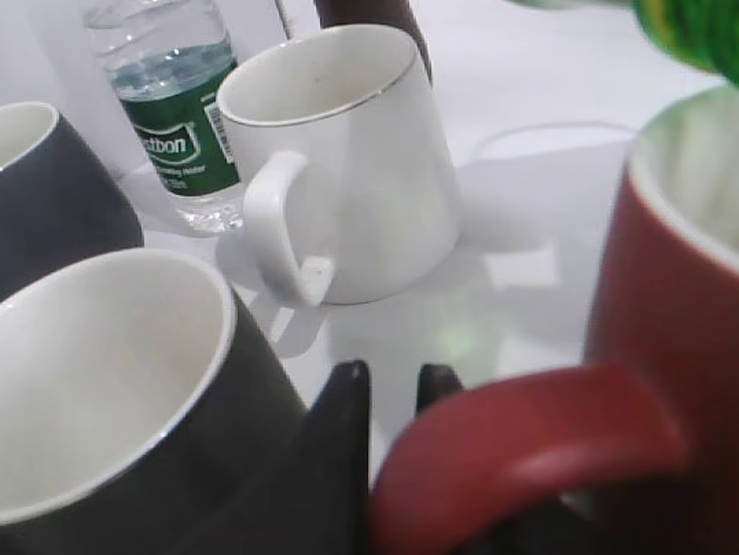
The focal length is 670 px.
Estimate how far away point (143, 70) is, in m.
0.299
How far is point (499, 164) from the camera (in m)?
0.333
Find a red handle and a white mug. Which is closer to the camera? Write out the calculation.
Red handle: at (514, 438), depth ≈ 7.0 cm
White mug: at (342, 157), depth ≈ 23.9 cm
Depths: 7.0 < 23.9
Answer: red handle
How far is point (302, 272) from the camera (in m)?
0.253
